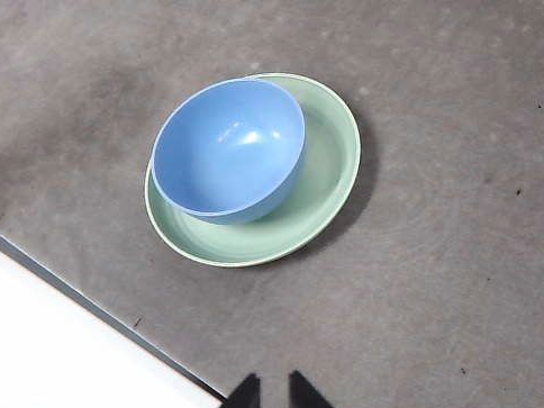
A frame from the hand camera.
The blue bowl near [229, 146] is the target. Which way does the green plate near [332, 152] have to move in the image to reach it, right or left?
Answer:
Left.
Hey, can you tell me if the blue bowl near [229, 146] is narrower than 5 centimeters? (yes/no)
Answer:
No.
